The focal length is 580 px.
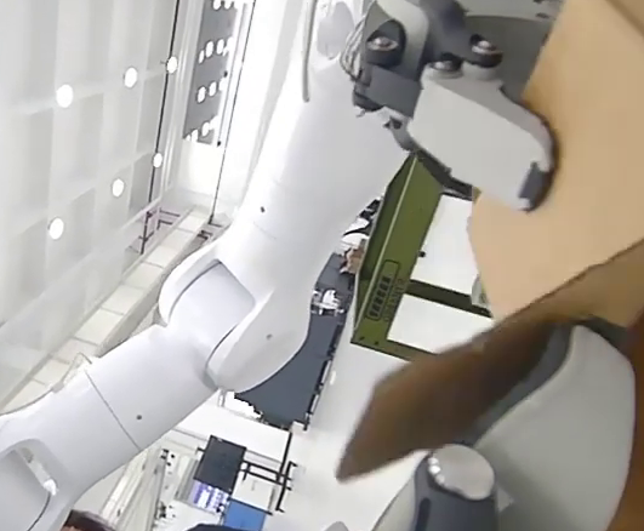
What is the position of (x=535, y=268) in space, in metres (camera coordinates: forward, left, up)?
(0.154, -0.051, 0.000)

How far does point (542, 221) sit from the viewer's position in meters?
0.15

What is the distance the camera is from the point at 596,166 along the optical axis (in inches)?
5.40

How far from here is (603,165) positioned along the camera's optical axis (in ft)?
0.44

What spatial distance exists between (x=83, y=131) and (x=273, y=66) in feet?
6.77

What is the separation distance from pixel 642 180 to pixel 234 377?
16.20 inches

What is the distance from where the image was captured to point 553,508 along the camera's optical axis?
82 mm

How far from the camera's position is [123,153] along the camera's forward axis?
5.81 meters

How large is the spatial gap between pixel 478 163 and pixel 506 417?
0.309ft

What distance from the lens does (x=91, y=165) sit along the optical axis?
5.45m

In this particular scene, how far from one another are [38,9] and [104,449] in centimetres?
489.3

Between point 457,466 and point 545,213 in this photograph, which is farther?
point 545,213

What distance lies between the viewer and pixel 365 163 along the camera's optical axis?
0.38 meters

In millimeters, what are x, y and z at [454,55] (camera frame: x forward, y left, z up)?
(183, -38, 62)

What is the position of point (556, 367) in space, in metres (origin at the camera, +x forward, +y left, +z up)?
(0.094, -0.034, -0.015)

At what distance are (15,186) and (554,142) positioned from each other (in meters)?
5.12

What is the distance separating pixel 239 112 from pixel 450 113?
6283 millimetres

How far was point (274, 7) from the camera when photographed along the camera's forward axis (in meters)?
5.87

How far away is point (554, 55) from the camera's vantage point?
0.16 m
